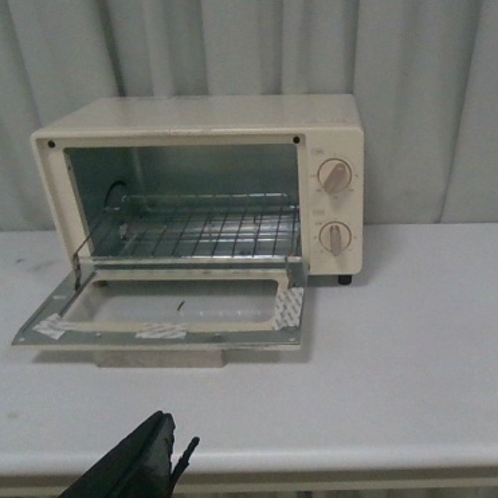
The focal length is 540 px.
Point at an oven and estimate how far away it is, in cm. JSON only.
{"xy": [200, 207], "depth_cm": 77.3}
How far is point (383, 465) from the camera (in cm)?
43.5
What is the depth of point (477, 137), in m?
0.743
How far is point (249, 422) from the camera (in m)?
0.475
